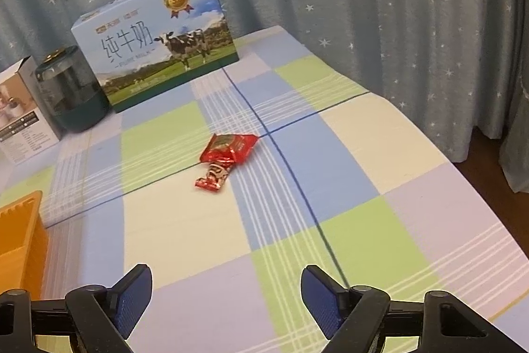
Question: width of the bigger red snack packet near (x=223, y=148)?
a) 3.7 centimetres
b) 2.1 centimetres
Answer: a) 3.7 centimetres

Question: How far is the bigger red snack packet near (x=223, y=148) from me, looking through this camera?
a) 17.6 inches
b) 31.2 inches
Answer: a) 17.6 inches

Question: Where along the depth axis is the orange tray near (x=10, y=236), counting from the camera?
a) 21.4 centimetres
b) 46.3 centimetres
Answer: b) 46.3 centimetres

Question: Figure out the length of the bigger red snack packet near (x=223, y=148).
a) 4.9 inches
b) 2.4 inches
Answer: b) 2.4 inches

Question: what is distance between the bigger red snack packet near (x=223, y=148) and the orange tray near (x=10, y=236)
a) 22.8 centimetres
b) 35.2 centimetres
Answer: b) 35.2 centimetres

